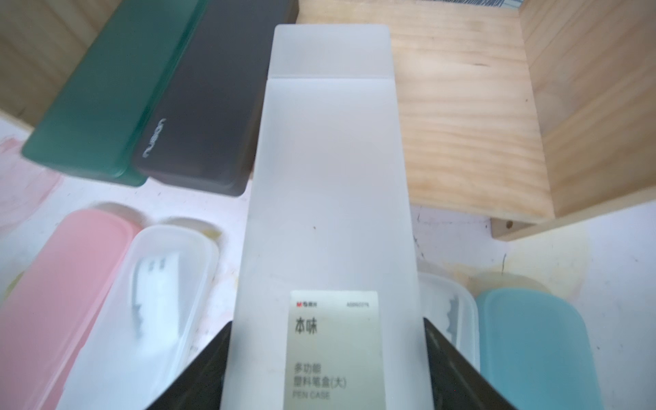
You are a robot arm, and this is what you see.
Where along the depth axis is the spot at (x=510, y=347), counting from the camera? Close to 17.1 cm.
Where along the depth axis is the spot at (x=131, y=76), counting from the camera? Close to 16.8 cm.
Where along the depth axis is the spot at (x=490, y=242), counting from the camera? Close to 21.5 cm.
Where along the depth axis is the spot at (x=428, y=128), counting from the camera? Close to 17.9 cm.
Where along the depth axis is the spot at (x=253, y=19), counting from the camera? Close to 18.5 cm.
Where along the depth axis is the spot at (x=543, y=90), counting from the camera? Close to 17.9 cm.
